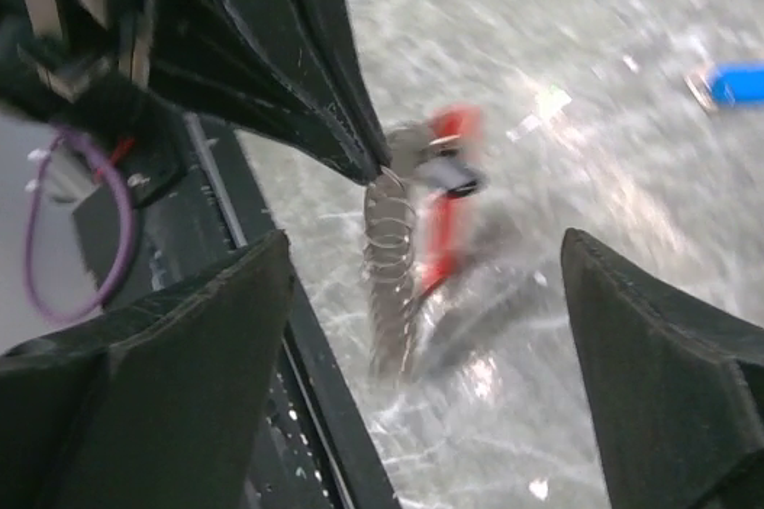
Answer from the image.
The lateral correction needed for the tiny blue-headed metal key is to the right.
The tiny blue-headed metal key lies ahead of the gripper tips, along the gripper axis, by 0.160 m.
